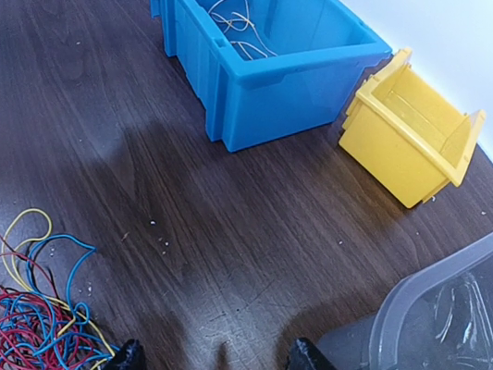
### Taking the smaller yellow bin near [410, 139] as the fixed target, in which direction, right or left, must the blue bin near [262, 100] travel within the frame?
Right

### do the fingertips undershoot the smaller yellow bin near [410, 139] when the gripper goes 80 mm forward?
Yes

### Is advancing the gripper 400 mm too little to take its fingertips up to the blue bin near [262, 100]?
No

